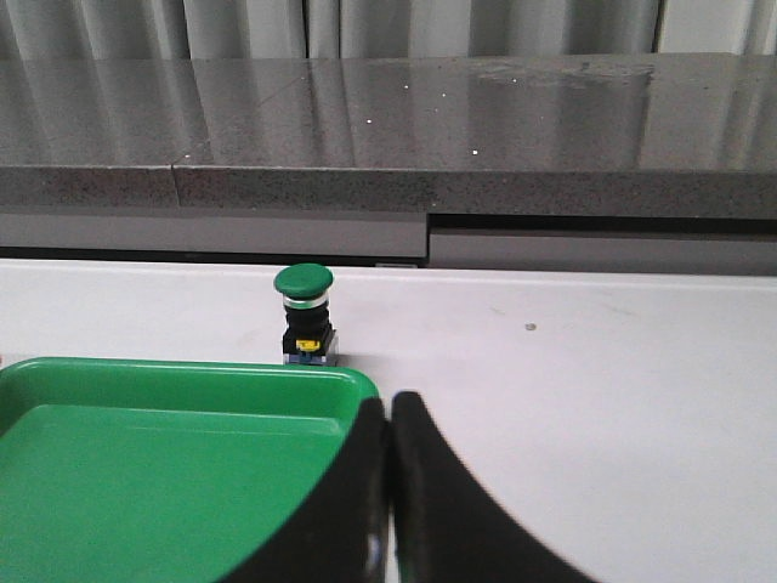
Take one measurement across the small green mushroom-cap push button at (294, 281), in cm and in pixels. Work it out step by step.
Real size ≈ 3.6 cm
Opposite edges: (274, 281), (332, 281)
Apparent size = 332 − 274 = 58 px
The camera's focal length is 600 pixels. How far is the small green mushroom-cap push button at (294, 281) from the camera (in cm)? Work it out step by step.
Depth = focal length × real size ÷ apparent size = 600 × 3.6 ÷ 58 = 37.2 cm
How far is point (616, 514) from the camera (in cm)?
30.9
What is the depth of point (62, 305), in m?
0.519
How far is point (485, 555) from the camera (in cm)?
6.4
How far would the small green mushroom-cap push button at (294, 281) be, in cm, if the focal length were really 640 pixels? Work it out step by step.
Depth = focal length × real size ÷ apparent size = 640 × 3.6 ÷ 58 = 39.7 cm
